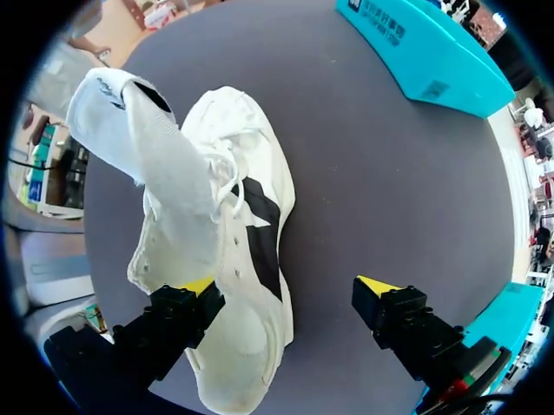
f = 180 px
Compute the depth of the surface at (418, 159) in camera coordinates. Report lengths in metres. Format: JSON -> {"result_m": 0.180}
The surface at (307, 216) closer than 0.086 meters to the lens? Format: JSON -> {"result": false}
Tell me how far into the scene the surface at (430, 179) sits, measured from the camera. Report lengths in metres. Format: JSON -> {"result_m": 0.175}
